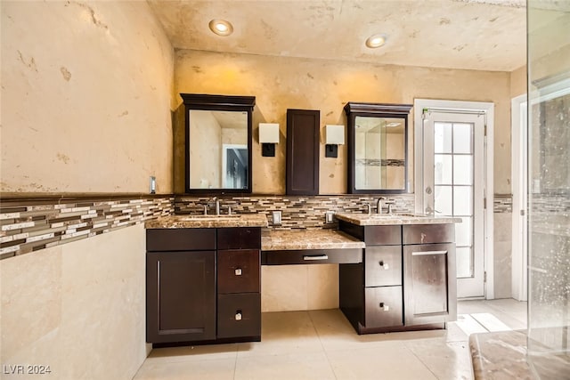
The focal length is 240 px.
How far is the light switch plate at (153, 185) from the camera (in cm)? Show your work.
Edges: (153, 176), (153, 194)
Actual span ≈ 13.6 cm
Apparent span = 194 − 176 = 18 px
Depth = focal length × actual span / apparent span = 240 × 13.6 / 18 = 181.3 cm
